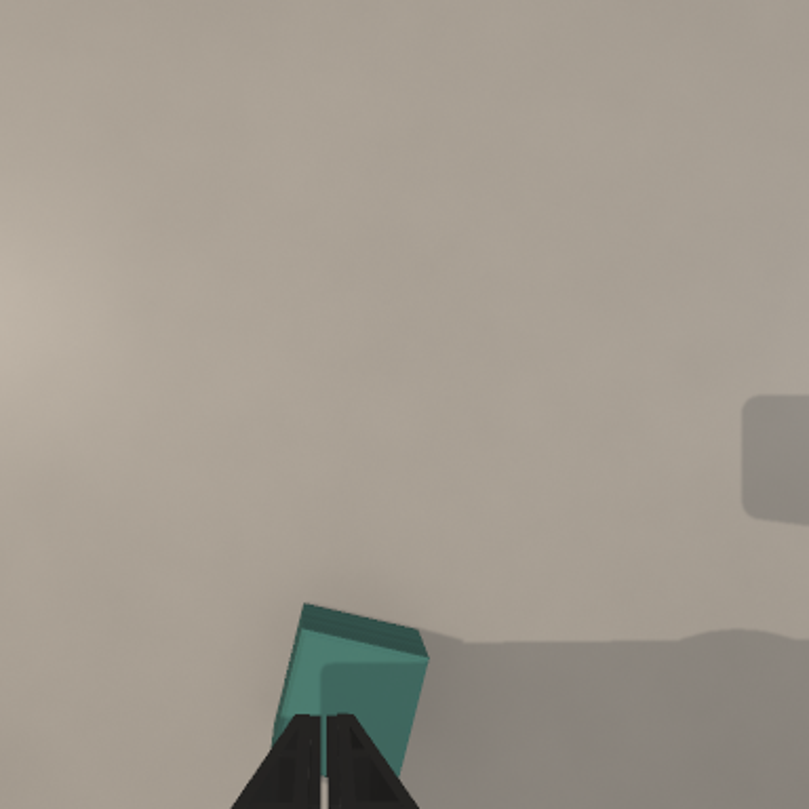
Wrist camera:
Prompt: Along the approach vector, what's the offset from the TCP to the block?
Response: 2.4 cm

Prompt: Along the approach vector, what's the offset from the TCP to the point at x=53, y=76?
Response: 4.9 cm

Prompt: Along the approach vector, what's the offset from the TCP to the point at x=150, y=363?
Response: 4.7 cm

